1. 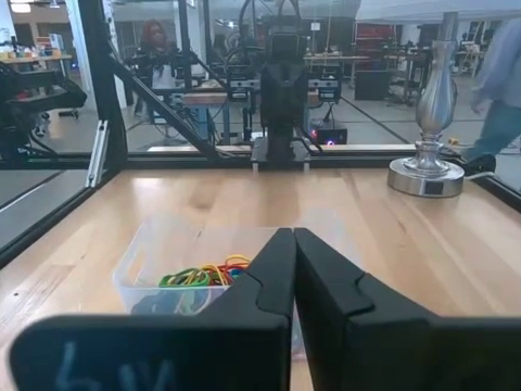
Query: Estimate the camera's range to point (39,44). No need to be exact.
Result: Looks like 377 centimetres.
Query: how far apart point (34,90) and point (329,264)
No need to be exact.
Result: Around 83 centimetres.
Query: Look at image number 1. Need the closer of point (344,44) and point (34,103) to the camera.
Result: Pretty sure it's point (34,103).
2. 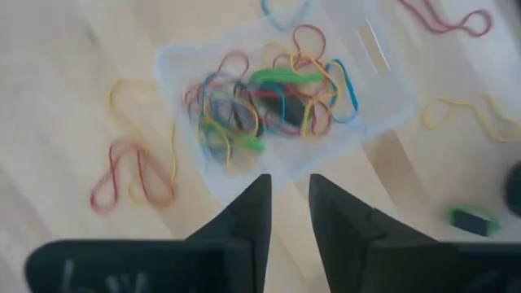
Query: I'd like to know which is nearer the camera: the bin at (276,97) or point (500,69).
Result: The bin at (276,97) is closest.
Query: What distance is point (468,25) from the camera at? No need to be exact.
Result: 34 centimetres, roughly.
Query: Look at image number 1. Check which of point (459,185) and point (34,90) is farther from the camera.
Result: The more distant is point (34,90).
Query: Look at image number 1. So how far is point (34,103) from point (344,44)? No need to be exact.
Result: ~353 centimetres
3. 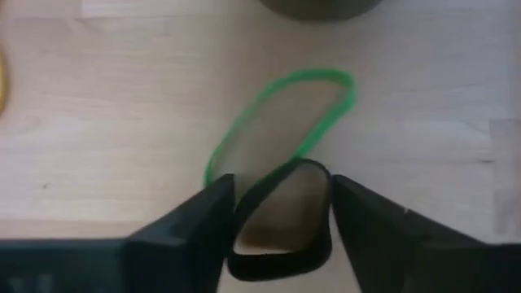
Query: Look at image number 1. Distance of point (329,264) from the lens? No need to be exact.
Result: Somewhere near 8 centimetres.
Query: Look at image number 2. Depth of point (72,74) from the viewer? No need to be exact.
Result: Somewhere near 26 centimetres.
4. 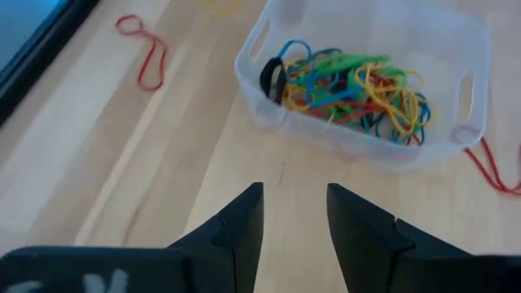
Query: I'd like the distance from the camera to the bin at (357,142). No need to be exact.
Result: 24 centimetres, roughly.
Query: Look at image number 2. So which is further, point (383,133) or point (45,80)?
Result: It would be point (383,133).
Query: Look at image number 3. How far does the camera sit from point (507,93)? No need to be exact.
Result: Point (507,93) sits about 11 centimetres away.
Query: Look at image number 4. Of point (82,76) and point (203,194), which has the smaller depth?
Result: The closer one is point (203,194).
